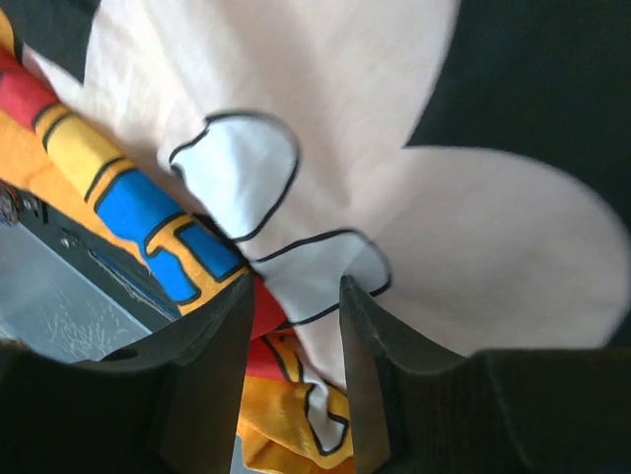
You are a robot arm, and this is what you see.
- Give me the direct distance from the surface at x=435, y=80 to the surface at x=342, y=209. [millimeters] Digits only.
= 52
- farther from camera: the surface at x=135, y=166 or the surface at x=435, y=80?
= surface at x=135, y=166
- Give the depth of the surface at x=342, y=209 relative to the camera. [millimeters] Digits only.
= 137
- In this picture, how far from the camera is the surface at x=27, y=293, in millimeters? Digits only.
= 562
- What distance is the surface at x=431, y=356 from the camera at, in millimeters? Digits only.
= 72
- From the camera, how far is the surface at x=451, y=87, in millimeters? Digits only.
= 105
- Could you tell me how far apart the surface at x=547, y=151 and the surface at x=27, y=293 really are, in millimeters? Digits only.
= 678
- Compute the norm of the vector from the surface at x=135, y=166 to the surface at x=431, y=356. [millimeters] Digits only.
= 148
